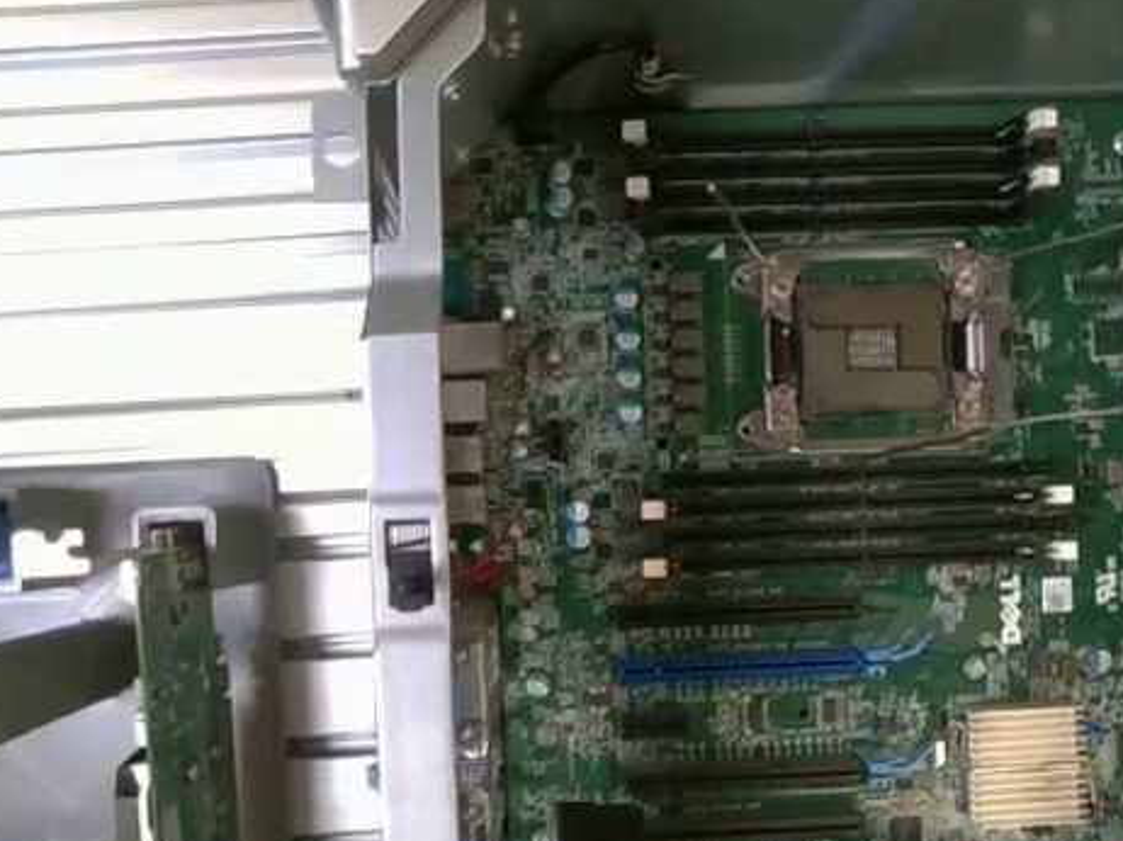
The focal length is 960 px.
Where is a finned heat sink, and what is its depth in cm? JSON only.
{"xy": [1022, 759], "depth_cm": 35.0}
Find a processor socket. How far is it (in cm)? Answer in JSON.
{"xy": [854, 348], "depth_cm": 35.6}
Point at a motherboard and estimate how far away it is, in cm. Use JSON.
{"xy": [817, 676], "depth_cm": 36.0}
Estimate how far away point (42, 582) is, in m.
0.356
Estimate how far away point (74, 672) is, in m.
0.333
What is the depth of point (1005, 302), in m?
0.346
